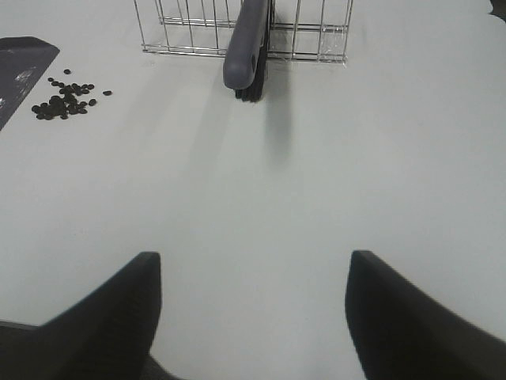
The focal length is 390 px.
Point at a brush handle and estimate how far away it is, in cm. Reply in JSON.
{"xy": [247, 41], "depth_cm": 36.0}
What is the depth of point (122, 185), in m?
0.432
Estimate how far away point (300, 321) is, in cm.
33.6
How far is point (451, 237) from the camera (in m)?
0.384
